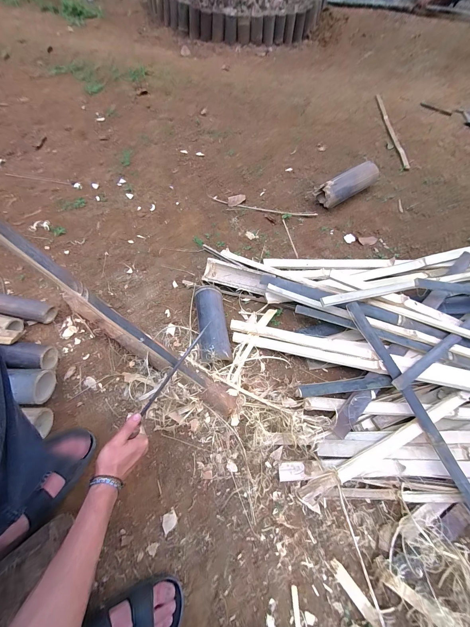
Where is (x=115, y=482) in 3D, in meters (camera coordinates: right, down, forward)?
(-0.202, 0.287, 0.421)

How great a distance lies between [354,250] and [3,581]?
1279mm

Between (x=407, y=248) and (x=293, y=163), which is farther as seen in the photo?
(x=293, y=163)

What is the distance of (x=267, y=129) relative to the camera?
4.470 feet

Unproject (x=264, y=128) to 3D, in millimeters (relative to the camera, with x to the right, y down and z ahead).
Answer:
(161, -1019, 1365)

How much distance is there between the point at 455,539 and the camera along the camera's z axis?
1.834ft

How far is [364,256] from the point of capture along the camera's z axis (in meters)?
1.022

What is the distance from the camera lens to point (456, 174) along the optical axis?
4.304ft

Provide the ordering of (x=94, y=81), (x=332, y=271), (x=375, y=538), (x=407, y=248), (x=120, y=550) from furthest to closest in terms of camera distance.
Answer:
(x=94, y=81) → (x=407, y=248) → (x=332, y=271) → (x=375, y=538) → (x=120, y=550)

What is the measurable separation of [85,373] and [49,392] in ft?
0.284

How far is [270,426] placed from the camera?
65.4 centimetres

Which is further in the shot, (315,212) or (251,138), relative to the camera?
(251,138)

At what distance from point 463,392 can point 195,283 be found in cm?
82.3

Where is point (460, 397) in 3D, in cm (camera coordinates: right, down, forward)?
(59.0, 21.9, 64.9)

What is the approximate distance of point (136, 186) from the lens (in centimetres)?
107.0

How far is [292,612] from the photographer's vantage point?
0.496 metres

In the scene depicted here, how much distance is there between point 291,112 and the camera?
1465 mm

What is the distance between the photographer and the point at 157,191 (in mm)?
1070

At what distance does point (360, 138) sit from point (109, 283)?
153.5 centimetres

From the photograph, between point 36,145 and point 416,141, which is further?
point 416,141

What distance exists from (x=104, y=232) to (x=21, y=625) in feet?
3.138

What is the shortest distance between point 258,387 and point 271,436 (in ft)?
0.433

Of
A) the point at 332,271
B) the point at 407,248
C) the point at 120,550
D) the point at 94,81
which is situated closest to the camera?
the point at 120,550
